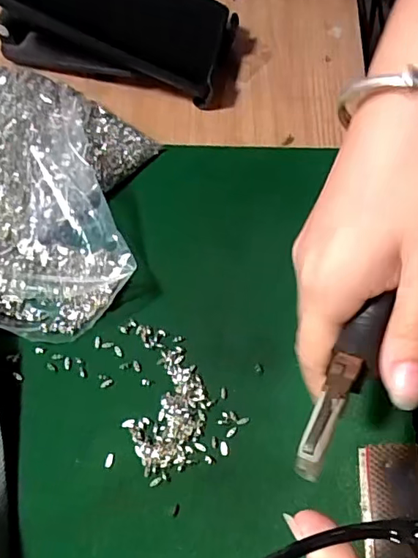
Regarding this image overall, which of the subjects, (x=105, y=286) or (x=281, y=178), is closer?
(x=105, y=286)

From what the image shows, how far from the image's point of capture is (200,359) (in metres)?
0.294

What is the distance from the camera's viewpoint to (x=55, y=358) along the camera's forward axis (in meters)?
0.299

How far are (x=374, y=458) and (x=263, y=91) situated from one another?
0.261 meters

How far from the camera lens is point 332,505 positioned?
0.830ft

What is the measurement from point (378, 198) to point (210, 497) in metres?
0.170

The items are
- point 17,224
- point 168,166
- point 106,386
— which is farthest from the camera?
point 168,166

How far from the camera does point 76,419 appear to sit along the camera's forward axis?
283mm

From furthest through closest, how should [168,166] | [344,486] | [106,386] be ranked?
[168,166] → [106,386] → [344,486]

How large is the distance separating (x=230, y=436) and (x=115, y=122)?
210 millimetres

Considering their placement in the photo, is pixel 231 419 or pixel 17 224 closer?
pixel 231 419

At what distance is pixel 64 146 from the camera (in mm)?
339

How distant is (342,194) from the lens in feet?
0.618

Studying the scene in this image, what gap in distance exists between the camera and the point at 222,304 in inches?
12.26

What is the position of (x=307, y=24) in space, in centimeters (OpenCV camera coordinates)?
(7.6, -18.6, 42.7)

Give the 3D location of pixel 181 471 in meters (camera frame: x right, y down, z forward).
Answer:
(-0.014, 0.102, 0.265)

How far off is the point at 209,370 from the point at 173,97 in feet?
0.659

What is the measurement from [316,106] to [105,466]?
10.83 inches

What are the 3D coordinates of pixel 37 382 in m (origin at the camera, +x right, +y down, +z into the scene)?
(-0.093, 0.059, 0.294)

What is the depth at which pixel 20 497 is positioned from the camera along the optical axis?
267 millimetres

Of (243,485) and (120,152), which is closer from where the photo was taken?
(243,485)

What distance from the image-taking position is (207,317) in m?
0.308

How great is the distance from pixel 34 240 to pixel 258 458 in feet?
0.583
